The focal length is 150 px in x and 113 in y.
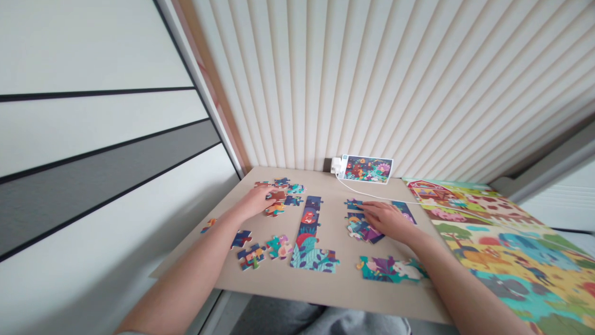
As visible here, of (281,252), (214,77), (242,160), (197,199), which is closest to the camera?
(281,252)

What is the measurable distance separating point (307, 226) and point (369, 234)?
148 millimetres

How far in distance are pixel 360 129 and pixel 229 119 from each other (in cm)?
92.6

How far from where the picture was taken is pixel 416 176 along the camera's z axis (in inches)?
20.12

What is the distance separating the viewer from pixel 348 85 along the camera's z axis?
2.895 ft

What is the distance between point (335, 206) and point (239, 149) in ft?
1.44

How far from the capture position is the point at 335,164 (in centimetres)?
48.0

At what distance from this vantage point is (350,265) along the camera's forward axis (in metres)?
0.28

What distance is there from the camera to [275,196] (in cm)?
45.2

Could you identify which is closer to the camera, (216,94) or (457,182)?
(216,94)

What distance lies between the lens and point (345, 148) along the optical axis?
120.0 cm

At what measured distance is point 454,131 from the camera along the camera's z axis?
15.04 inches

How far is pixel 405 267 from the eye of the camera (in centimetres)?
27.0

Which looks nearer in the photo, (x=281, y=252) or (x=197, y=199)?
(x=281, y=252)

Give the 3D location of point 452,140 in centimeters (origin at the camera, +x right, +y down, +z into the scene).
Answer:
(46.8, -10.6, 40.1)

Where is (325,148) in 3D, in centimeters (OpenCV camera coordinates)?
(23.6, -21.2, 121.7)

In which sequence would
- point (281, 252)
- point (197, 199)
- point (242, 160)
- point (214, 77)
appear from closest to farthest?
point (281, 252)
point (214, 77)
point (197, 199)
point (242, 160)

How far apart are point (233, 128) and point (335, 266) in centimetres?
57.0

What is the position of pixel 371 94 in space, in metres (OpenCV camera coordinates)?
(0.481, -0.627, 0.913)

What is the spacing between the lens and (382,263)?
280 mm

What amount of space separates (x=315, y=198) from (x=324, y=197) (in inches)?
1.19

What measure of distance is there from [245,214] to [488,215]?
65.6cm

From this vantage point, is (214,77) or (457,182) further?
(457,182)
